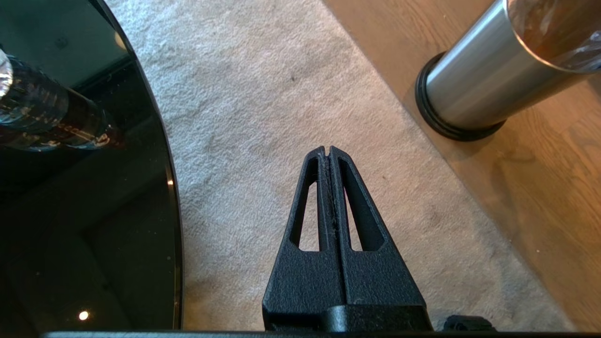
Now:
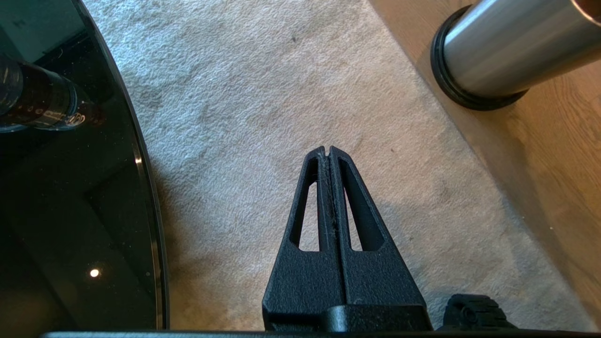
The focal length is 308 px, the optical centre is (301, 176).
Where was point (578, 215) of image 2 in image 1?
[561, 238]
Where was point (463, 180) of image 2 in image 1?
[451, 205]
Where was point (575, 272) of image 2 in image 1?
[565, 295]
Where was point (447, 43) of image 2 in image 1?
[429, 82]
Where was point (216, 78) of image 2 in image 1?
[222, 112]
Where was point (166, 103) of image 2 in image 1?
[175, 134]
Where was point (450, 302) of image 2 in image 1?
[445, 324]
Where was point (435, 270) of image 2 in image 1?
[430, 292]
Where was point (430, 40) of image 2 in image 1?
[414, 80]
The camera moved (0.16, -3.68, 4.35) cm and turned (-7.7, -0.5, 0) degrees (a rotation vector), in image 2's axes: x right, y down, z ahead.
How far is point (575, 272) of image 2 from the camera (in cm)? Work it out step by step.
In image 1: (565, 295)
Lens distortion: small
Without the rotation = (565, 295) rotated by (7.7, 0.5, 0) degrees = (559, 250)
Disparity in y = 250 - 272 = -22 px
Pixels from centre = 250 - 176 = 74 px
Depth = (focal length · move down - pixels from centre · move ahead) / disparity = (308 · (-3.68) - 74 · 4.35) / (-22) = (-1133.44 - 321.9) / (-22) = -1455.34 / (-22) = 66.2 cm
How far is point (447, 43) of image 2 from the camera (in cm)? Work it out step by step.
In image 1: (429, 82)
Lens distortion: small
Without the rotation = (429, 82) rotated by (7.7, 0.5, 0) degrees = (439, 34)
Disparity in y = 34 - 43 = -9 px, too small to triangulate
Estimated depth ≈ 63.1 cm
